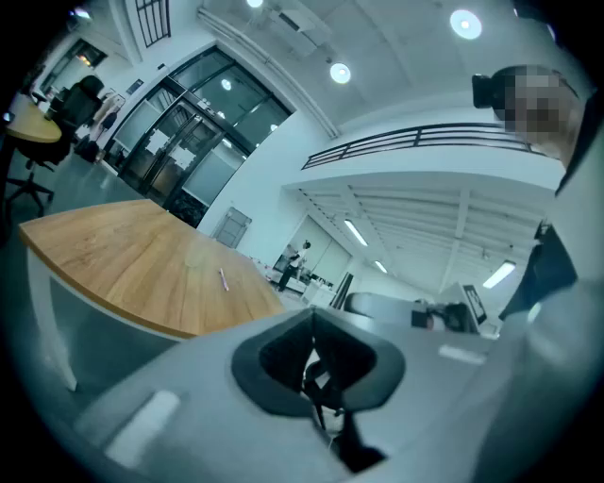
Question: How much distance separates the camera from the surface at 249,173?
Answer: The surface at 249,173 has a depth from the camera of 309 cm.

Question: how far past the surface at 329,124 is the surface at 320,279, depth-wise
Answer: The surface at 320,279 is more remote from the camera than the surface at 329,124 by 174 cm.

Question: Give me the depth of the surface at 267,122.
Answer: The depth of the surface at 267,122 is 320 cm.

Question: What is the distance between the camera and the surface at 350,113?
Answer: The surface at 350,113 lies at roughly 298 cm from the camera.

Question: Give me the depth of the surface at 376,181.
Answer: The scene depth at the surface at 376,181 is 164 cm.

